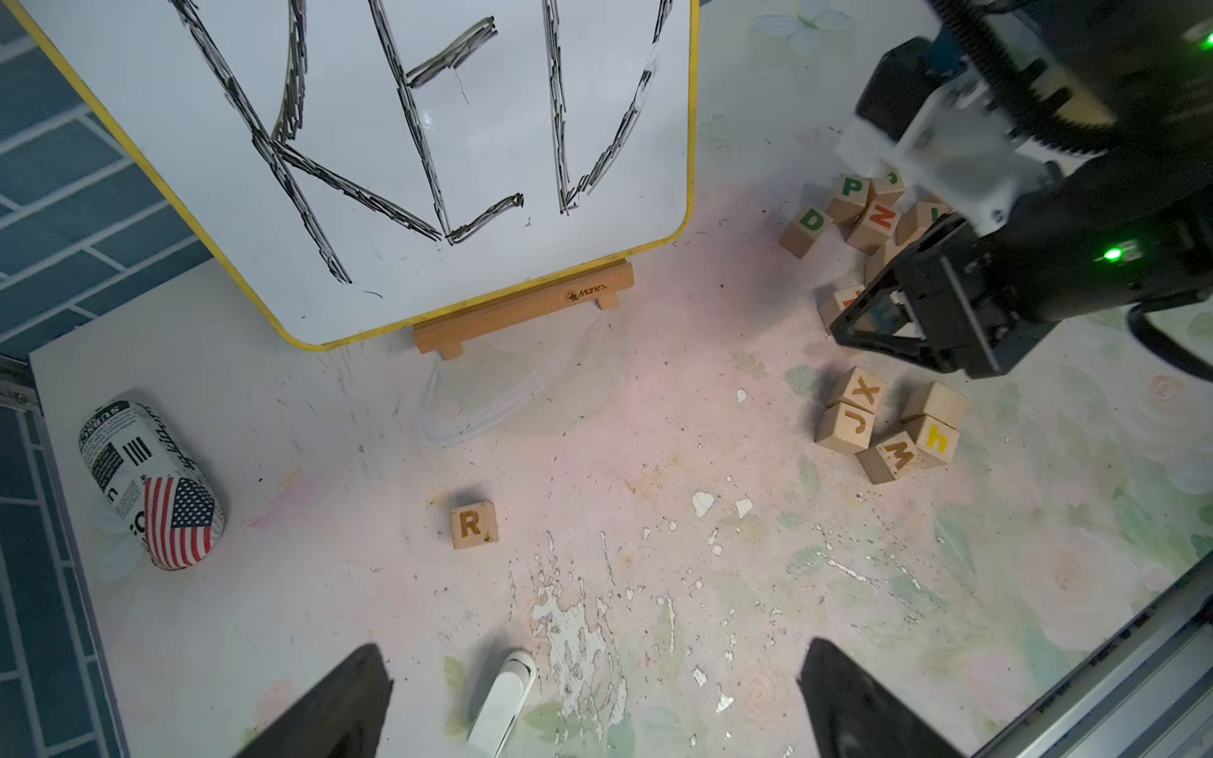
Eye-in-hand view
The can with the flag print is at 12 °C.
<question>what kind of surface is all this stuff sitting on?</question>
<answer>worn, pale floral-patterned tabletop</answer>
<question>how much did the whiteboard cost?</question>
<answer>can't tell from the photo</answer>
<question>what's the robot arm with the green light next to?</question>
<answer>wooden letter blocks</answer>
<question>Which is the far one, the printed can at <151, 486> or the object at <503, 702>?</question>
<answer>printed can</answer>
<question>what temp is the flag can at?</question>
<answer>12 °C</answer>
